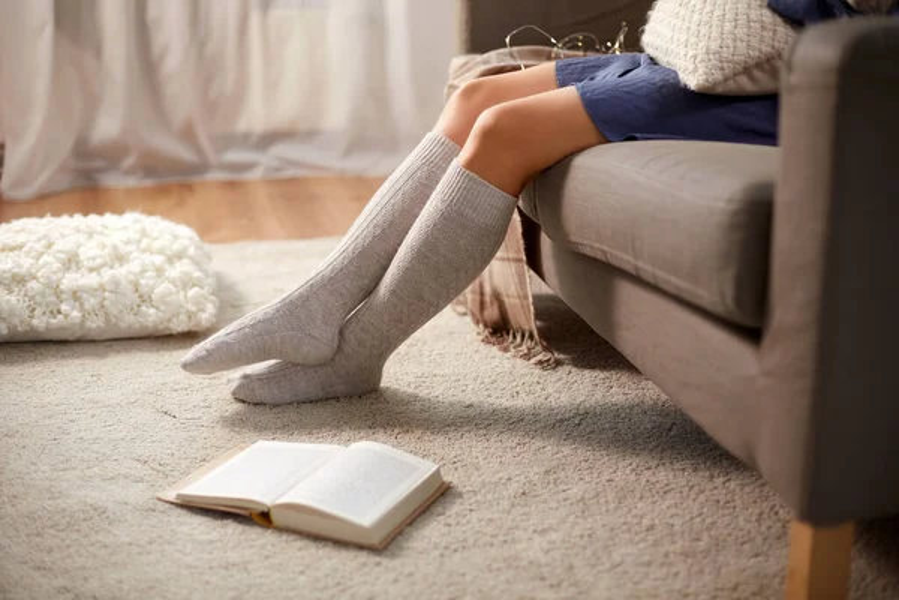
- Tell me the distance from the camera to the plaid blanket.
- From the viewpoint of this photo, the plaid blanket is 2.68 meters away.
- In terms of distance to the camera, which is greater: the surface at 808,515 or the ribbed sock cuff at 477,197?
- From the camera's viewpoint, the farther of the surface at 808,515 and the ribbed sock cuff at 477,197 is the ribbed sock cuff at 477,197.
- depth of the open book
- The depth at the open book is 2.00 meters.
